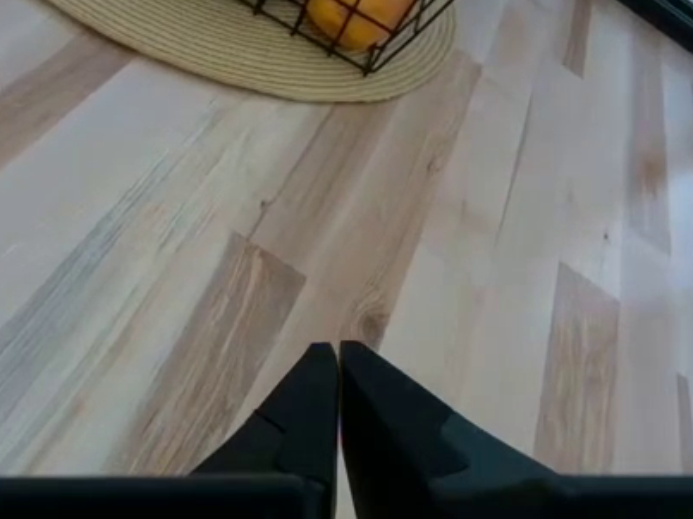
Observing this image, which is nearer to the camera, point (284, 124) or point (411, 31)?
point (284, 124)

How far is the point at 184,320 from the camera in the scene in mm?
217

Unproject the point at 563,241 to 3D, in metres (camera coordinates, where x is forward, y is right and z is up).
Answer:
(0.367, 0.134, 0.011)

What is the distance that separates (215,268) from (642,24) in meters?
0.613

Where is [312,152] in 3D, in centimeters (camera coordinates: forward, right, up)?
(30.2, -2.0, 5.8)

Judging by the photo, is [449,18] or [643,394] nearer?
[643,394]

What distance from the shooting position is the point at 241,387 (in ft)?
0.705

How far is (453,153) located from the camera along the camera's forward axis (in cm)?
36.1

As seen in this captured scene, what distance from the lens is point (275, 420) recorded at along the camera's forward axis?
0.234 feet

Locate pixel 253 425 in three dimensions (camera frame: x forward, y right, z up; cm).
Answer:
(7.0, -1.2, -2.1)

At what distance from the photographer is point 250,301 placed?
23.7 centimetres

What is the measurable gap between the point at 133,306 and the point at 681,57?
0.664 metres

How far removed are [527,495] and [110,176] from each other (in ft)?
0.764

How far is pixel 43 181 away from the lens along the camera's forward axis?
0.218 meters

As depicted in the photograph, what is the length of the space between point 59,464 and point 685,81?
671 mm

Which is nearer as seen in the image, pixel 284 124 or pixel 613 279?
pixel 284 124

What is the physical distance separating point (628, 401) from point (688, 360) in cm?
7.4

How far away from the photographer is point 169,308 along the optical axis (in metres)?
0.217

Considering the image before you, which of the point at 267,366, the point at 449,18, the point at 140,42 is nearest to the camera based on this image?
the point at 267,366

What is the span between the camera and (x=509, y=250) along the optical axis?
338 mm

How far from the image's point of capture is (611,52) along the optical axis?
56.6cm

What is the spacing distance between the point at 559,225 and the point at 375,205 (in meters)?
0.139

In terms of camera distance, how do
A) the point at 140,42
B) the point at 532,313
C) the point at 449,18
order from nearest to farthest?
the point at 140,42, the point at 532,313, the point at 449,18
